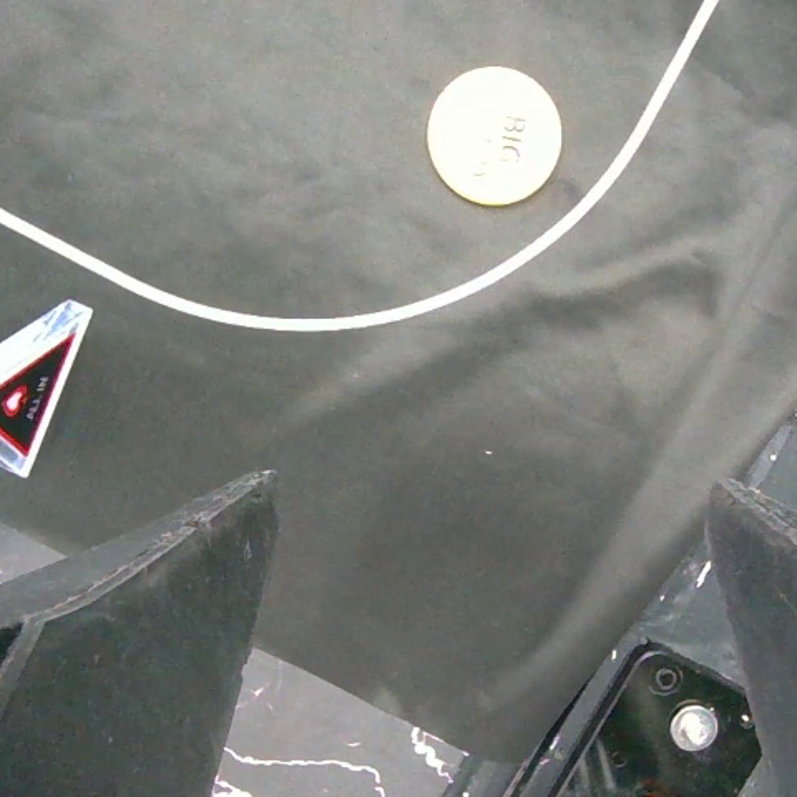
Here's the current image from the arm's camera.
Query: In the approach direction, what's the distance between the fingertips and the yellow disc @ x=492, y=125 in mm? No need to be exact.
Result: It's 174 mm.
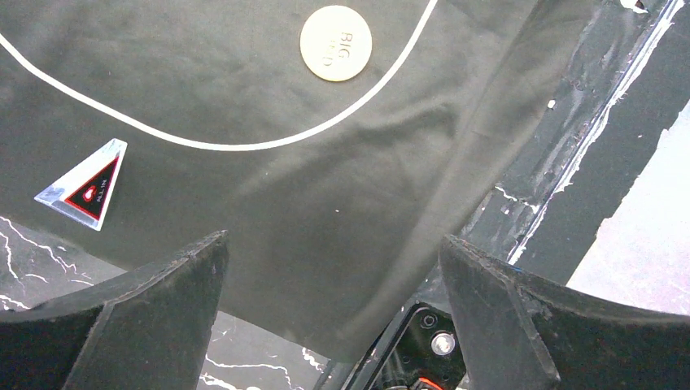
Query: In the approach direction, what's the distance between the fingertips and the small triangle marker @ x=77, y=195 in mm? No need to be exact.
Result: It's 62 mm.
